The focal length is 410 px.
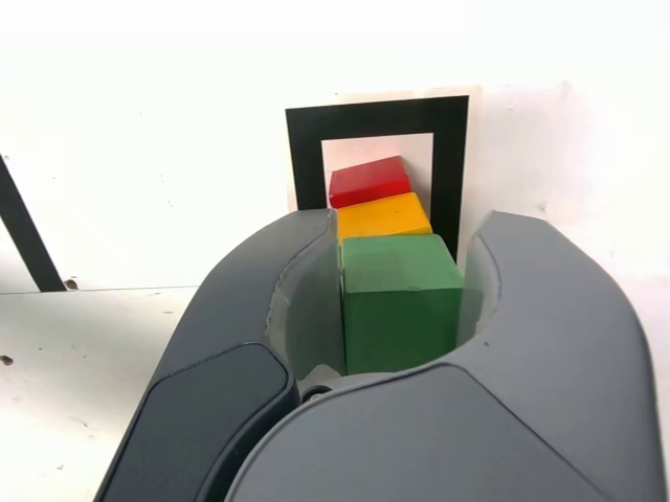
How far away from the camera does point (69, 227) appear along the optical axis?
25.9cm

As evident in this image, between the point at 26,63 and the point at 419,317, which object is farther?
the point at 26,63

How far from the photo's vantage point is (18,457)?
378 mm

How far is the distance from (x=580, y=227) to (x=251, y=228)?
0.201 m

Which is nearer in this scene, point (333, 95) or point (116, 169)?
point (333, 95)

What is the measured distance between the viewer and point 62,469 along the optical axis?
38.5 centimetres

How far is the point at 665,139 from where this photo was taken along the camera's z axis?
22.0cm

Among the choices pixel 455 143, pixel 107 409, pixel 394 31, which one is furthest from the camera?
pixel 107 409

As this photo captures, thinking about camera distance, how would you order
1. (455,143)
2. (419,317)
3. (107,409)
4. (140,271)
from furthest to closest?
1. (107,409)
2. (140,271)
3. (455,143)
4. (419,317)

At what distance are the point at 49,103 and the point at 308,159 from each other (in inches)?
5.72

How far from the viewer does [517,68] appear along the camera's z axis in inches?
8.11

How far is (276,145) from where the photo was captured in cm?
23.0

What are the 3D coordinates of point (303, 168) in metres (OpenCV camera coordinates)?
(-0.017, -0.048, 0.236)

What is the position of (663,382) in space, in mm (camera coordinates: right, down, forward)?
(249, 98, 305)

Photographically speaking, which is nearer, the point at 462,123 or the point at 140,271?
the point at 462,123

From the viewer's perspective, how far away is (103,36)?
0.206m

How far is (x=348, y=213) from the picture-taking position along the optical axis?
19.7 centimetres

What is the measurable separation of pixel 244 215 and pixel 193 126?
5.9 centimetres

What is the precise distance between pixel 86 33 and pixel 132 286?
0.154 m

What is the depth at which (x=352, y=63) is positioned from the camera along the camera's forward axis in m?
0.208

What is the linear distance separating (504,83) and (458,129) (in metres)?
0.031

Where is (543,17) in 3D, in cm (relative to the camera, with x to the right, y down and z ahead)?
(10.2, -11.3, 19.5)

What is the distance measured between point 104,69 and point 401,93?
0.516 feet
